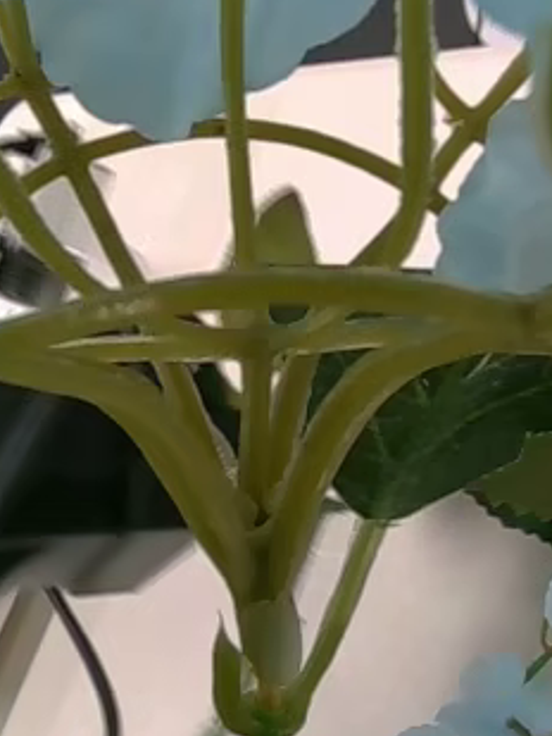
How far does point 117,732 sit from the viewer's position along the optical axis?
50.6 cm

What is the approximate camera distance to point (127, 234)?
709 millimetres

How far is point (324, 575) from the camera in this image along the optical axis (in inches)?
17.61

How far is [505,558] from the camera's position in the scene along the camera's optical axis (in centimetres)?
39.5

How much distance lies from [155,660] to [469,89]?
1.183ft

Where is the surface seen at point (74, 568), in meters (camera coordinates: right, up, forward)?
(-0.053, -0.053, 0.244)

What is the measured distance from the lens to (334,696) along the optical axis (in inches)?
16.64

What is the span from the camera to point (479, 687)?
0.344 metres

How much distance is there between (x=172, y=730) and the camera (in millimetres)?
480

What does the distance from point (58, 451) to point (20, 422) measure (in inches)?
0.45

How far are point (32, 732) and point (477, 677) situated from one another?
31.2 cm

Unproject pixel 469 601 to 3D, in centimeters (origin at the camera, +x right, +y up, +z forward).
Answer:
(8.3, -10.0, 39.8)

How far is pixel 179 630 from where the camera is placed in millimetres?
505

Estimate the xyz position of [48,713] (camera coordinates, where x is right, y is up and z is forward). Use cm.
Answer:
(-13.6, -20.6, 55.0)

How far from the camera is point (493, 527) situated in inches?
15.96
